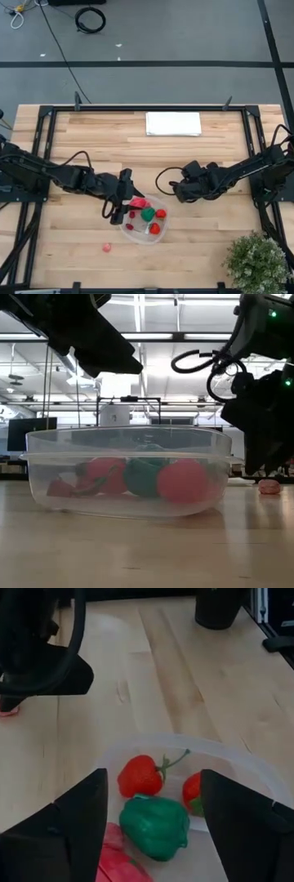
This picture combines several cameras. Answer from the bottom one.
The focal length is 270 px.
The Euclidean distance from the gripper fingertips to the green pepper at pixel 152,825 is 97 millimeters.
